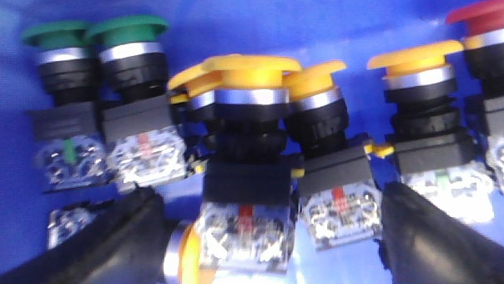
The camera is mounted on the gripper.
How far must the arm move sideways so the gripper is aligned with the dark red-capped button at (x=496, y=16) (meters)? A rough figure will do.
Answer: I'd say 0.09 m right.
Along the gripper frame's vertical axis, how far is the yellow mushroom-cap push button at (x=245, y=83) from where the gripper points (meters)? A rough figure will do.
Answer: Move the gripper 0.03 m up.
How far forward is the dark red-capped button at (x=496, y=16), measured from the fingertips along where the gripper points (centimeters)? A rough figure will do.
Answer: About 7 cm, forward only.
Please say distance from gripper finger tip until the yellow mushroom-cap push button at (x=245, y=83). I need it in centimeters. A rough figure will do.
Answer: Distance is 6 cm.
